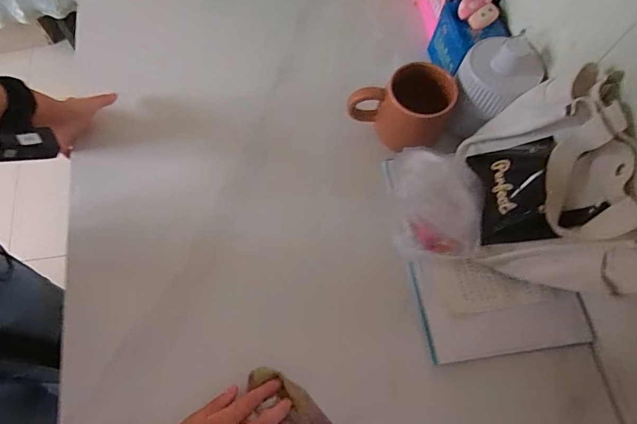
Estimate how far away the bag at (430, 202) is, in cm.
48.6
